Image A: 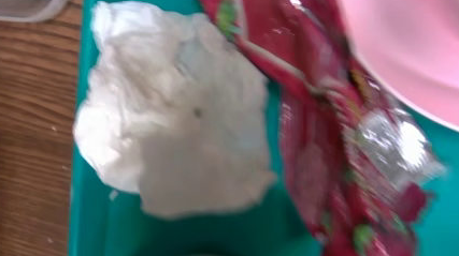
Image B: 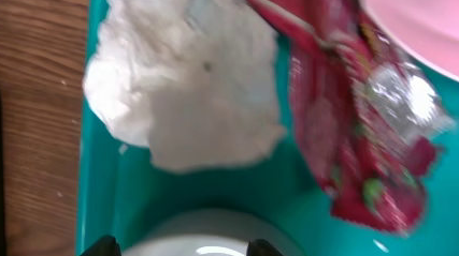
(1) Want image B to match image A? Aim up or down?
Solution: up
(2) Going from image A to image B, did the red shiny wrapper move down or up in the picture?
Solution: up
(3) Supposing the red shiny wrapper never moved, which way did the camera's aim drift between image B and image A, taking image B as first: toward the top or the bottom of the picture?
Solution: the top
